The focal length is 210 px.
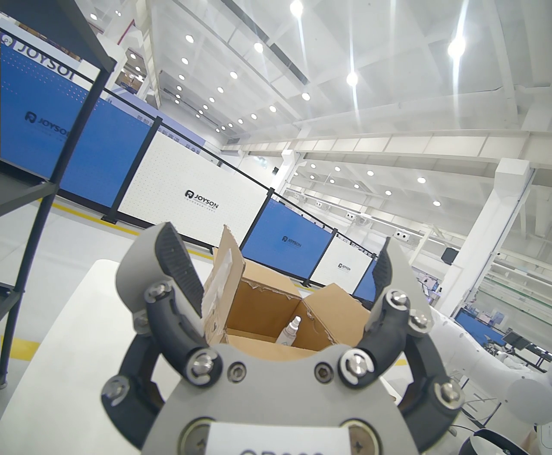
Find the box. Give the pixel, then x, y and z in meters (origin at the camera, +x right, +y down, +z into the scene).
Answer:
(262, 308), at (-0.057, 0.240, 0.606)

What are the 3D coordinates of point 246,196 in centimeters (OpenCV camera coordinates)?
(-46.3, -41.4, 269.5)

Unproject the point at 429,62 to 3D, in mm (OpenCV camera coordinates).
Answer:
(3842, -4338, 4980)

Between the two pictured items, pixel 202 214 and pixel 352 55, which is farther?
pixel 352 55

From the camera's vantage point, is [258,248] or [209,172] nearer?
[209,172]

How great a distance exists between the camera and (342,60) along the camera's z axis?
5.852 metres

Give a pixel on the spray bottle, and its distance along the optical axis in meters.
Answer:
(289, 330), 0.526 meters

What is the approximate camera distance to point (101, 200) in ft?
6.593

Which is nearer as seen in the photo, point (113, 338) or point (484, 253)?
point (113, 338)

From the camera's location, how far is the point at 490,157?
5.352 metres

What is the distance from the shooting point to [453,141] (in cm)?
592.9

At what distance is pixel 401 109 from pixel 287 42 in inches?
159.03

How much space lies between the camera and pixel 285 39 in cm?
588.5

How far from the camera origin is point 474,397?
2.020 metres

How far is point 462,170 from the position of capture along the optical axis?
6.074 meters

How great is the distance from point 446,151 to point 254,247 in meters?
6.594

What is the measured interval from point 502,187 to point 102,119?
28.198 feet

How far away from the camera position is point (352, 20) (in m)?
4.866

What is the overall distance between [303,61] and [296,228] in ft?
19.974
